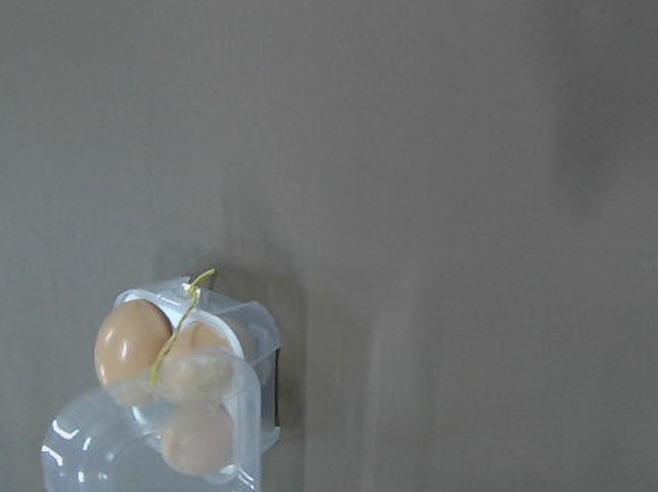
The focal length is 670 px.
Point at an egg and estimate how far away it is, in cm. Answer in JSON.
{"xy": [198, 430], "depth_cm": 30.7}
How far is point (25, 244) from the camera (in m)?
0.523
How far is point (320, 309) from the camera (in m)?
0.354
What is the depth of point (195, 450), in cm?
30.6
